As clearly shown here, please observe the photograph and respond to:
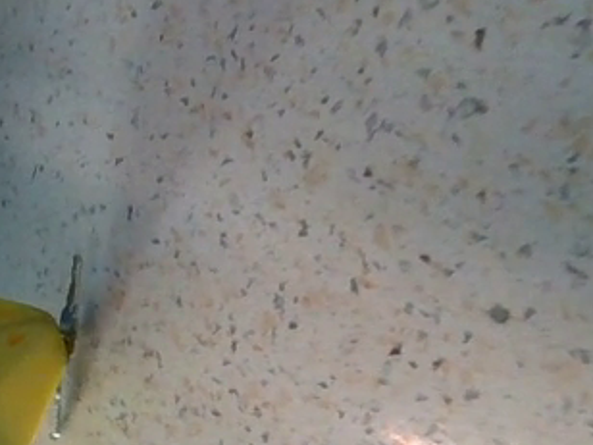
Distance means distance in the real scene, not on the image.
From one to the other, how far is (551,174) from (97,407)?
145mm

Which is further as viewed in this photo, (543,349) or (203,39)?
(203,39)

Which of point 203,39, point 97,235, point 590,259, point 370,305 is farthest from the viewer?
point 97,235

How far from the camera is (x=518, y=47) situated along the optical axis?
0.427 feet

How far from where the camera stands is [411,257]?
0.477 feet

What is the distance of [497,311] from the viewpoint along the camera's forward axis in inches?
5.30

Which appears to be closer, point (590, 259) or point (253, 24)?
point (590, 259)

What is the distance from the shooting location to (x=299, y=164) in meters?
0.162

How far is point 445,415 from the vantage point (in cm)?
14.2

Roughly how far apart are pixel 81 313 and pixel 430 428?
0.114 meters

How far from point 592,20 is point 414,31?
32 mm

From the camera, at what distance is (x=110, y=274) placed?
0.675 ft

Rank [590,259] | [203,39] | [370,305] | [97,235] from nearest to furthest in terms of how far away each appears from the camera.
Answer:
1. [590,259]
2. [370,305]
3. [203,39]
4. [97,235]

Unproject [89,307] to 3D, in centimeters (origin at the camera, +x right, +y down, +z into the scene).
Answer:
(-6.0, 2.4, 21.3)

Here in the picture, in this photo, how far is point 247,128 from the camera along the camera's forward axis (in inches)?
6.71

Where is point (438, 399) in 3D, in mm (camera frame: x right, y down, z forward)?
(26, 33, 143)

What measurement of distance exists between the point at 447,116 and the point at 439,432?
0.193ft

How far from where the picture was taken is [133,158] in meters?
0.197

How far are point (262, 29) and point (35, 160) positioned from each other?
9.8 cm

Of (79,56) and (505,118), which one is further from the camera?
(79,56)

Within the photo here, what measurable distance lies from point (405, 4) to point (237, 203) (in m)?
0.058

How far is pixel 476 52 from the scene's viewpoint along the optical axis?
0.135 meters

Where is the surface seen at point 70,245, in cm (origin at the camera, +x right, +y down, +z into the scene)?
(-6.7, 0.7, 21.8)
